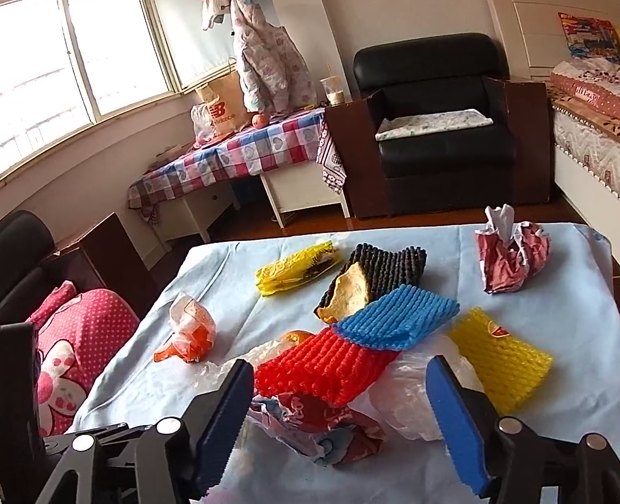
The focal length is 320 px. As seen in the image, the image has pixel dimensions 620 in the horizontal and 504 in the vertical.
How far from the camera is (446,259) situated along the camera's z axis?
291mm

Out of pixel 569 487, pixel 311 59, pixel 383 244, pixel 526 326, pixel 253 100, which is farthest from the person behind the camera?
pixel 311 59

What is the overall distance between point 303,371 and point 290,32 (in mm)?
1986

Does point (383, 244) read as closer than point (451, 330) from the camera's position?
No

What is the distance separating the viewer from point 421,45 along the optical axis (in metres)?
1.388

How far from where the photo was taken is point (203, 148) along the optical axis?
157.4cm

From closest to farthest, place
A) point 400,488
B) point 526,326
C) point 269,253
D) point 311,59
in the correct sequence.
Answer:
point 400,488 < point 526,326 < point 269,253 < point 311,59

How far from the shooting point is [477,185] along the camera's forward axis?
1.160 m

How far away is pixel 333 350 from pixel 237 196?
2120 mm

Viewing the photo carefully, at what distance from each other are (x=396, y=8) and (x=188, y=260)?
1.822m

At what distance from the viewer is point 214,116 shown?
167.3cm

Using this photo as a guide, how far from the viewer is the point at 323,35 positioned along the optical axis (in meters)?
1.542

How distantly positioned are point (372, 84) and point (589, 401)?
173.4 cm

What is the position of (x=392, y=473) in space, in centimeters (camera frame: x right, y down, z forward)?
(4.5, 12.7, 14.8)

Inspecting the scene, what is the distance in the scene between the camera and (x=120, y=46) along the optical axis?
1649 millimetres

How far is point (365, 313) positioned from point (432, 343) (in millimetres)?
44

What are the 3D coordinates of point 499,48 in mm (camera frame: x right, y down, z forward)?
(1004, -1172, 1275)

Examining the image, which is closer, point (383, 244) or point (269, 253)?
point (383, 244)

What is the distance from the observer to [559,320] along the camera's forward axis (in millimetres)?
186

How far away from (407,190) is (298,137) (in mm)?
519

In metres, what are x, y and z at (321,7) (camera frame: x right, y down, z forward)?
(0.027, -1.414, 1.441)

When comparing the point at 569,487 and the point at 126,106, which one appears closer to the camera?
the point at 569,487

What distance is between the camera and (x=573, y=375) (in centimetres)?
14.6
